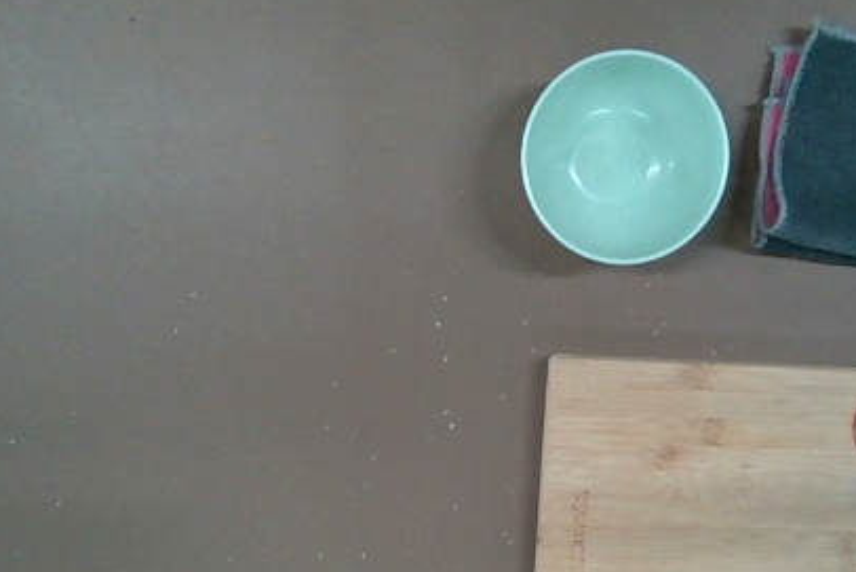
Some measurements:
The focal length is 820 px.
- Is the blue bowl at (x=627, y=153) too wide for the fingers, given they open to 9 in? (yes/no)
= No.
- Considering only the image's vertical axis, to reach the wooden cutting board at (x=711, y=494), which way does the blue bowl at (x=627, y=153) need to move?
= down
